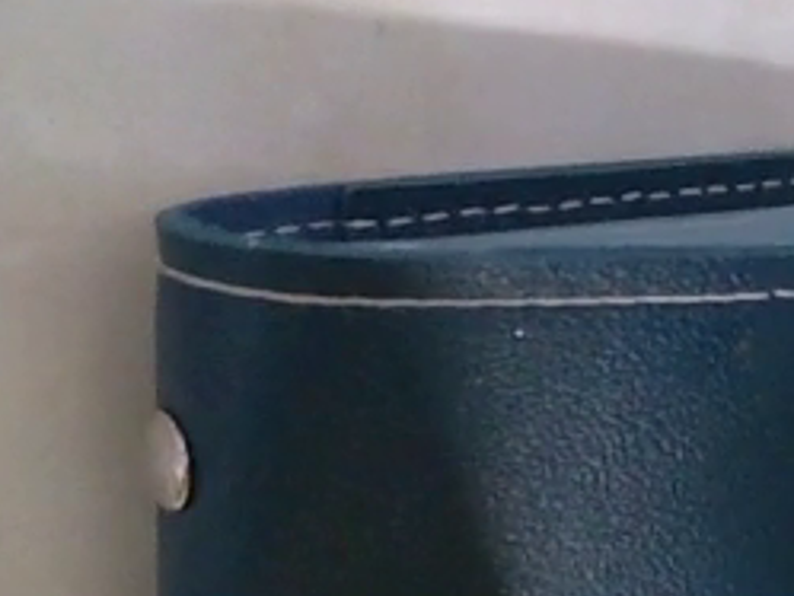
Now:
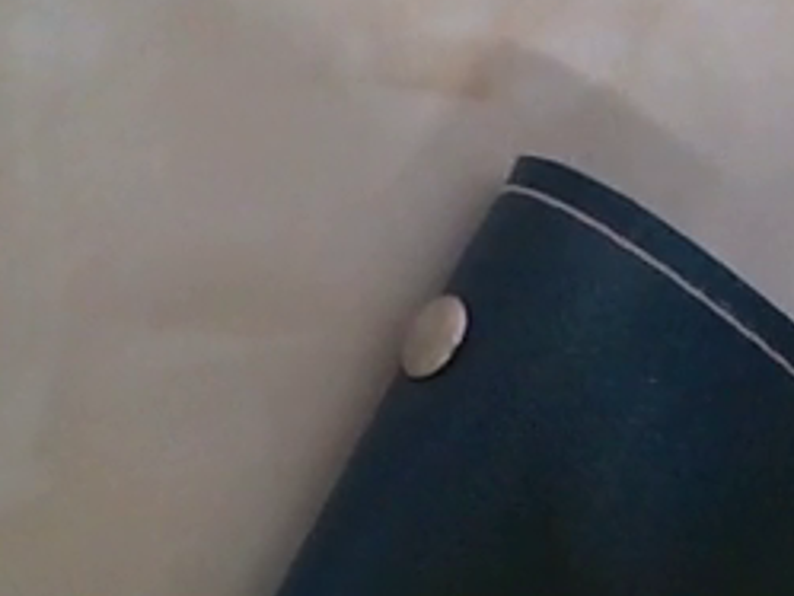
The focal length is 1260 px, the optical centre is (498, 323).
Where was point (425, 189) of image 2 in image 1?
[166, 74]
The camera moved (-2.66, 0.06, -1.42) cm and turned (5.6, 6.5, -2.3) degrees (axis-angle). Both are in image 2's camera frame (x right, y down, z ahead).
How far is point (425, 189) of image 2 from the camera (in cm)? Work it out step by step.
Same point in image 1: (166, 74)
Lens distortion: small
With the camera's turn undone = (166, 74) rotated by (-5.6, -6.5, 2.3) degrees = (22, 177)
Parallax in x = 22 - 425 = -403 px
Pixels from centre = 22 - 498 = -476 px
Depth = (focal length × move right - pixels from centre × move ahead) / parallax = (1260 × (-2.66) - (-476) × (-1.42)) / (-403) = (-3351.6 - 675.92) / (-403) = -4027.52 / (-403) = 10.0 cm
